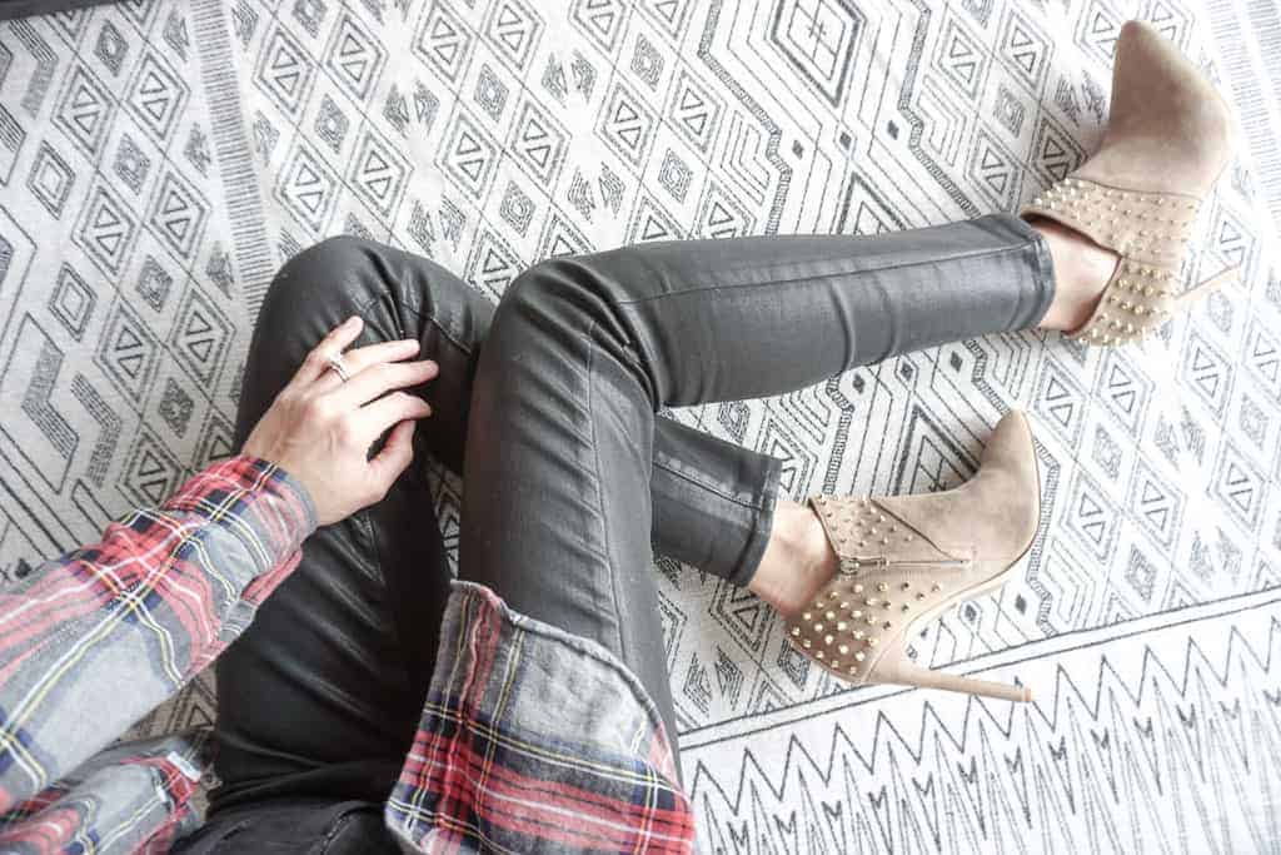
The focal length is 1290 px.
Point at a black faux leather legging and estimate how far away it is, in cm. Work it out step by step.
Pixel: (567, 452)
Edge pixels: (220, 677), (1002, 215)
Size in the image = sqrt((1002 - 220)^2 + (677 - 215)^2) = 908 px
Actual size ≈ 55.3 cm
Depth = focal length * actual size / size in the image = 1290 * 55.3 / 908 = 78.6 cm
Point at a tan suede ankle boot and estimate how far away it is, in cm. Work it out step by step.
Pixel: (1145, 184)
Edge pixels: (1122, 341), (1164, 36)
Size in the image = sqrt((1164 - 1122)^2 + (341 - 36)^2) = 308 px
Actual size ≈ 22.8 cm
Depth = focal length * actual size / size in the image = 1290 * 22.8 / 308 = 95.5 cm
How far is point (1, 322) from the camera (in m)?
0.98
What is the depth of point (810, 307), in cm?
79.5
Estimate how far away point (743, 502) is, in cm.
87.1
